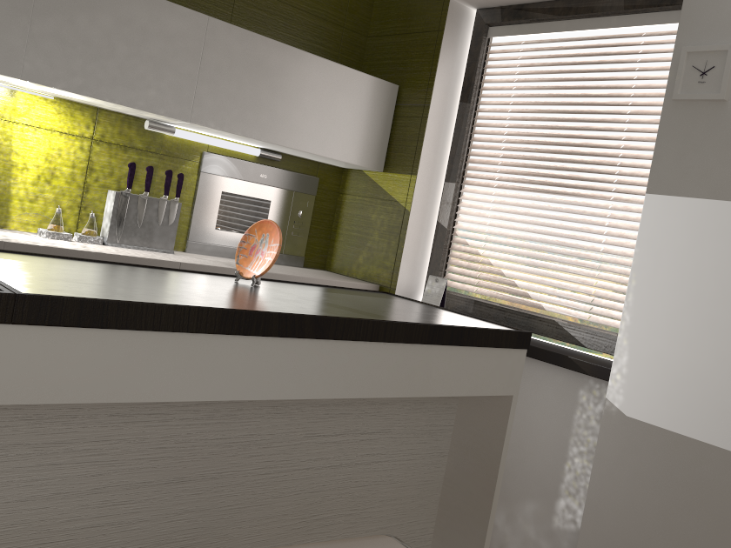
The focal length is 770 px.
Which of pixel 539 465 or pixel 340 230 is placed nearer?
pixel 539 465

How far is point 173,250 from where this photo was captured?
3507 millimetres

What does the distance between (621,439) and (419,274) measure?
141 centimetres

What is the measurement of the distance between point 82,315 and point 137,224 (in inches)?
73.8

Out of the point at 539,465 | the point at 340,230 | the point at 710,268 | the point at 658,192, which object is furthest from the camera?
the point at 340,230

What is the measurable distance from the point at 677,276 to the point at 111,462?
5.95 feet

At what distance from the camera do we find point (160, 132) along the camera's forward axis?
329 cm

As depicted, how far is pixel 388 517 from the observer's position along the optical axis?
234 cm

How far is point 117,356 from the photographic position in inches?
58.2

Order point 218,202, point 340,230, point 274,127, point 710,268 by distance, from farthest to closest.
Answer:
1. point 340,230
2. point 218,202
3. point 274,127
4. point 710,268

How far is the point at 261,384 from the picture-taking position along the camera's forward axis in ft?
5.58

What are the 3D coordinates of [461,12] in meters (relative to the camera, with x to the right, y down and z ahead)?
(0.46, -1.25, 3.64)

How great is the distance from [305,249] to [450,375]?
1.99 m

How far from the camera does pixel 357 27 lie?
395 centimetres

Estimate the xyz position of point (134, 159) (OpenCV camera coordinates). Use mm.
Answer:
(-986, -489, 3316)

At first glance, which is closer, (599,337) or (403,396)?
(403,396)

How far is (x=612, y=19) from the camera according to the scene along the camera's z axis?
3114 mm

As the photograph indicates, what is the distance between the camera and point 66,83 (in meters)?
2.76

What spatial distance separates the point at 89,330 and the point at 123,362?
0.10 m

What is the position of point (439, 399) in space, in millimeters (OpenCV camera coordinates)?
(231, 390, 2403)

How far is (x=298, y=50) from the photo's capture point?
3359 millimetres

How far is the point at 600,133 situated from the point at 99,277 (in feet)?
36.7

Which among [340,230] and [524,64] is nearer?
[524,64]
